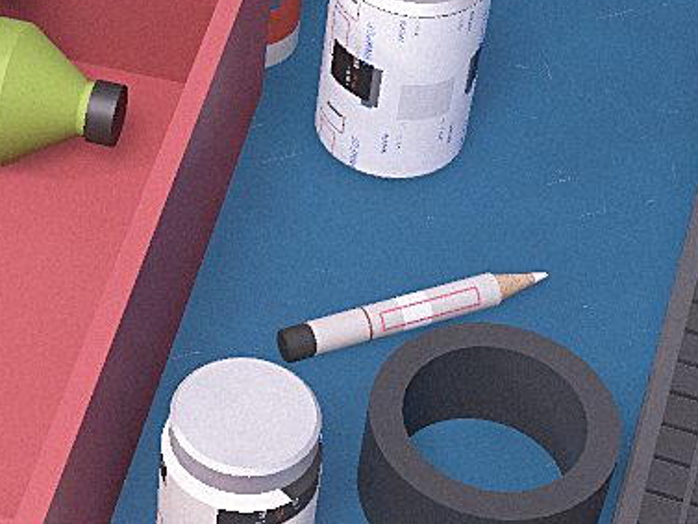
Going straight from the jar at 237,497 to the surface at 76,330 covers nineteen centimetres.
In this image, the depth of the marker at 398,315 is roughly ninety-five centimetres.
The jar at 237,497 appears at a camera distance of seventy-seven centimetres.
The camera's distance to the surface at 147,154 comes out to one hundred two centimetres.
